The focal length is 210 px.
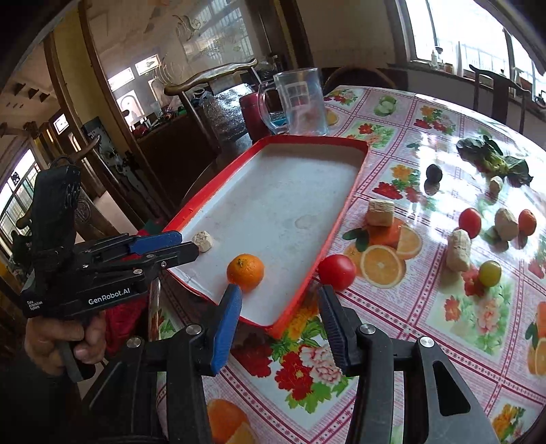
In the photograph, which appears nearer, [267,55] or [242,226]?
[242,226]

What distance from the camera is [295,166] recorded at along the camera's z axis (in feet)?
1.077

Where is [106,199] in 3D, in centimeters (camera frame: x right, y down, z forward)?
(-293.8, -60.3, 267.8)

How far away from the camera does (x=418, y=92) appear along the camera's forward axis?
100.6cm

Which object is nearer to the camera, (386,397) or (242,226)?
(386,397)

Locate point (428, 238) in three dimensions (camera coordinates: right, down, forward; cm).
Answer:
(16.1, 0.4, 18.2)

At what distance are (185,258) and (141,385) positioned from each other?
5.48 inches

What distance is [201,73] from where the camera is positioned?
579 millimetres

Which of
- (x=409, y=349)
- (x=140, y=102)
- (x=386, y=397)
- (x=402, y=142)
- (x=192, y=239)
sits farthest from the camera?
(x=140, y=102)

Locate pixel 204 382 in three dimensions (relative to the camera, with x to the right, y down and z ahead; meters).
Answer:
(-0.065, 0.130, 0.145)

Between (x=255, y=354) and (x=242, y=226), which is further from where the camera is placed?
(x=242, y=226)

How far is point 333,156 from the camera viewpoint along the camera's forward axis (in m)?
0.318

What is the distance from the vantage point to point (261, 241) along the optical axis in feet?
0.780

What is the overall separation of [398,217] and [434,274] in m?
0.081

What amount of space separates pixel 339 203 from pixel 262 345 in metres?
0.182

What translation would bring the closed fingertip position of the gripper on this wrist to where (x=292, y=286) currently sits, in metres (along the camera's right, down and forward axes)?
(0.012, 0.011, 0.061)

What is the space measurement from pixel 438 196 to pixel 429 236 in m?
0.077

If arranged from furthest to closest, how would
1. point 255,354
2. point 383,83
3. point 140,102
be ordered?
point 140,102 → point 383,83 → point 255,354

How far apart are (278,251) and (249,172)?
0.188 metres

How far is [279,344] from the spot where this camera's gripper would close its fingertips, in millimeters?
61

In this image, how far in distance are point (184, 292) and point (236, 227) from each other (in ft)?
0.343

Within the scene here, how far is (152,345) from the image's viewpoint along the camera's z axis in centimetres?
6.7

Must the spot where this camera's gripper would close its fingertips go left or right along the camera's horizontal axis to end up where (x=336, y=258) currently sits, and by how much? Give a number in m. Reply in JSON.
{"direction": "right", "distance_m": 0.048}

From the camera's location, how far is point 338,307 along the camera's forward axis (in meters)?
0.092

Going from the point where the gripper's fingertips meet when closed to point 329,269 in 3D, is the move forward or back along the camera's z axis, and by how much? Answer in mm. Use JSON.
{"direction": "forward", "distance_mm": 37}

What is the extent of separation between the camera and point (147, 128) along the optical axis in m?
0.955

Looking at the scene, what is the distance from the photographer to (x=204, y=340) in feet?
0.239
